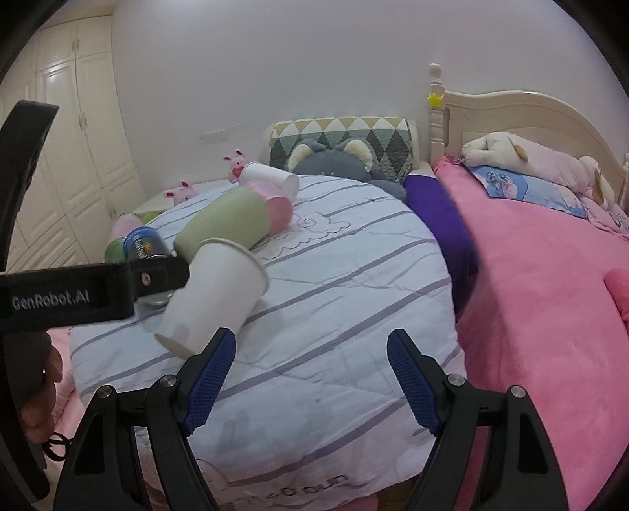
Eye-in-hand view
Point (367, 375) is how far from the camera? I'd say 14.8 cm.
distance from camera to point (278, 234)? That's 31.2 cm.
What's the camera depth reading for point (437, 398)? The camera is 6.4 cm from point (437, 398).
